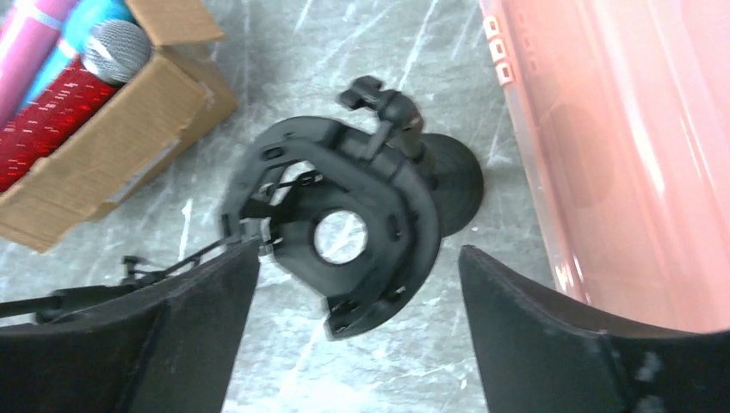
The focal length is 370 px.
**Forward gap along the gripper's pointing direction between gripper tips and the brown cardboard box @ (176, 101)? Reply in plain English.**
The brown cardboard box @ (176, 101) is 22.0 centimeters ahead.

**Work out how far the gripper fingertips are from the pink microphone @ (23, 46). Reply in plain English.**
40.1 centimeters in a straight line.

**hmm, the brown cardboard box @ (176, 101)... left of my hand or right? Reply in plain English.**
Left for the brown cardboard box @ (176, 101).

